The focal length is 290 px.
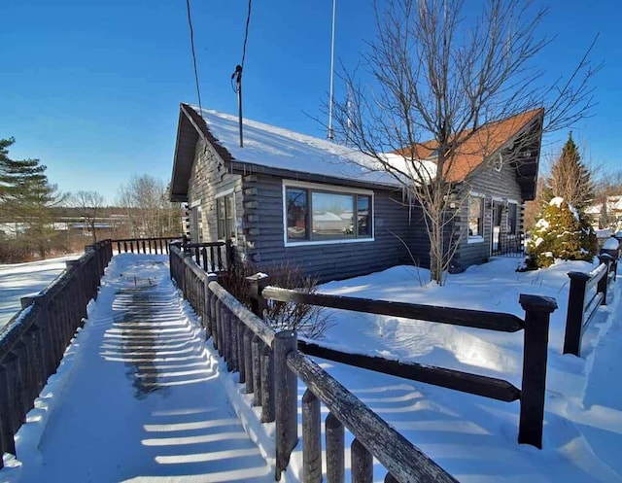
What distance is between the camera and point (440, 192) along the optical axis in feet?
20.9

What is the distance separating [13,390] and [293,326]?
2750 millimetres

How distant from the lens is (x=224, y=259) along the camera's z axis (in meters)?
8.16

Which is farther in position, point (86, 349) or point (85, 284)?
point (85, 284)

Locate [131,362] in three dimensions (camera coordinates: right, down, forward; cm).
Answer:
(-201, 136, 331)

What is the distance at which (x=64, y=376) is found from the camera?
2.87 m

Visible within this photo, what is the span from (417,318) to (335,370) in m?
1.07

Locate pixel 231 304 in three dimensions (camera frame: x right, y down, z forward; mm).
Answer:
(-707, 564, 2627)

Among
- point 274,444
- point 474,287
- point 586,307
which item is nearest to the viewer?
point 274,444

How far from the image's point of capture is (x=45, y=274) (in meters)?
10.6

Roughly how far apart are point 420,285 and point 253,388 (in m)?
5.50

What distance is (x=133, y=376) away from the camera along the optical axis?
302 centimetres

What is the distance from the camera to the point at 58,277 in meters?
4.10

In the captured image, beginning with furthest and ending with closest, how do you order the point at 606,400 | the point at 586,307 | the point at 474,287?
the point at 474,287, the point at 586,307, the point at 606,400

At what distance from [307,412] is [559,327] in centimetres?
429

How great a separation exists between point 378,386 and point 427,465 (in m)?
2.26

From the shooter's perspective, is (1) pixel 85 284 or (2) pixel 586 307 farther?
(1) pixel 85 284

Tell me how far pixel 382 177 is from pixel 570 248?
17.8ft

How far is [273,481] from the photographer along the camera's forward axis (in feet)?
5.82

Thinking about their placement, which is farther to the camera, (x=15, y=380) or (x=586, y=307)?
(x=586, y=307)

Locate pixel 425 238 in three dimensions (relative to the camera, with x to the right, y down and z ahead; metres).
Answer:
(3.77, -0.10, 9.73)

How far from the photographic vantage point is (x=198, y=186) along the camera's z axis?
423 inches

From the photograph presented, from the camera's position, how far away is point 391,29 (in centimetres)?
612
